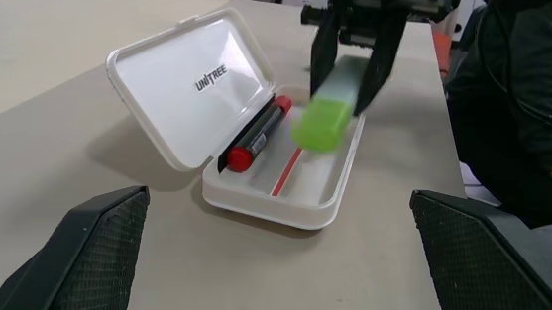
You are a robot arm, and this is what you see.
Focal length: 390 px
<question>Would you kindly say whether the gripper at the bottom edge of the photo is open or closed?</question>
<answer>The gripper is open, with its two fingers wide apart.</answer>
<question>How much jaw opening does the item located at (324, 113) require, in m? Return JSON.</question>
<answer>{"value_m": 0.030}</answer>
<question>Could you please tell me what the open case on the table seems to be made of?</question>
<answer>It seems to be made of white plastic.</answer>
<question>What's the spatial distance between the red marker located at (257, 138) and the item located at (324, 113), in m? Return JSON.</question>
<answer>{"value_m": 0.057}</answer>
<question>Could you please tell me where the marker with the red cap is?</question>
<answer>Inside the open white case</answer>
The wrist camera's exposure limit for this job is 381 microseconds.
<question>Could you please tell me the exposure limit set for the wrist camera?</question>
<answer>381 microseconds</answer>
